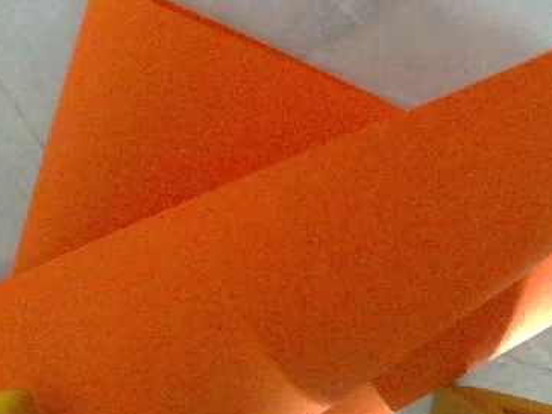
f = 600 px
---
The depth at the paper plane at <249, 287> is 0.077 metres.
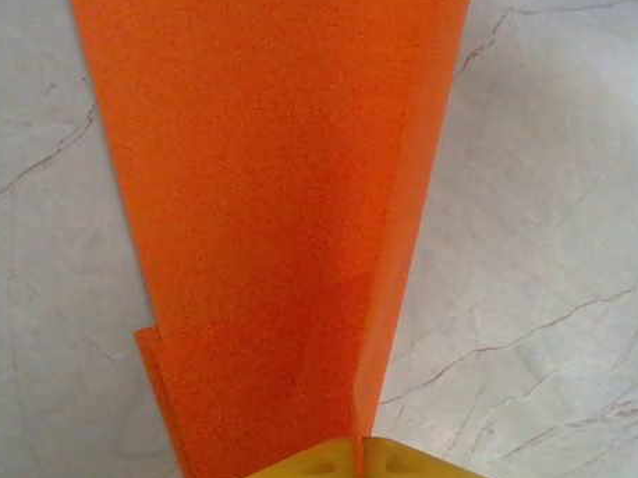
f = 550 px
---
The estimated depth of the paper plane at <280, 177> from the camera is 0.112 metres.
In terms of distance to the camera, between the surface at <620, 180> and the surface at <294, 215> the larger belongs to the surface at <620, 180>.
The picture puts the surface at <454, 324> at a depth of 0.120 metres.
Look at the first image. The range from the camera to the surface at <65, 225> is 0.088 metres.
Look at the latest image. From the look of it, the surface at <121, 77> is 0.104 metres from the camera.
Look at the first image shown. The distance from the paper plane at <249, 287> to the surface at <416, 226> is 0.022 metres.
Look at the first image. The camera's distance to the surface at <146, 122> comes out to 0.081 metres.
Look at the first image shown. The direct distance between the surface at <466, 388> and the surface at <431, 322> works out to 0.023 metres.
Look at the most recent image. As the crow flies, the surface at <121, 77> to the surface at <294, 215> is 0.041 metres.
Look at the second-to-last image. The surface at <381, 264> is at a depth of 0.073 metres.
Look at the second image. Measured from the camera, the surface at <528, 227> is 0.135 metres away.
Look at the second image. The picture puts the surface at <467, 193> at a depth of 0.130 metres.
